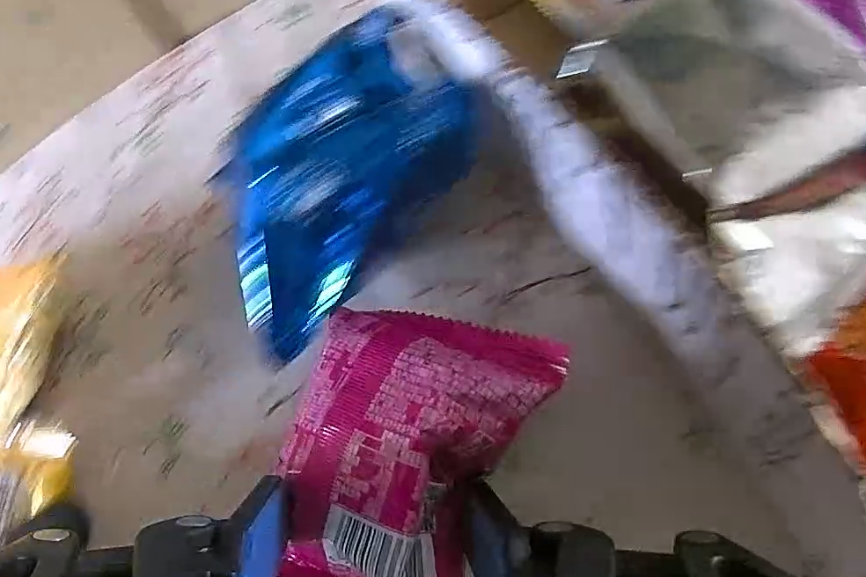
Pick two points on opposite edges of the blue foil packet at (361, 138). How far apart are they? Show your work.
Real size: about 7.7 cm
Edge pixels: (238, 271), (436, 58)
Size in pixels = sqrt((436 - 238)^2 + (271 - 58)^2) = 291 px
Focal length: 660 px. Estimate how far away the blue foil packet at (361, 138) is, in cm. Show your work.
Distance from the camera = focal length * real size / size in pixels = 660 * 7.7 / 291 = 17.5 cm
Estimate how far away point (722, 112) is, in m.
0.116
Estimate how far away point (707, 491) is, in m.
0.144
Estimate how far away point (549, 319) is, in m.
0.178
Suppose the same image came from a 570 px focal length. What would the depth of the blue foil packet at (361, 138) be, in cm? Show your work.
Distance from the camera = focal length * real size / size in pixels = 570 * 7.7 / 291 = 15.1 cm
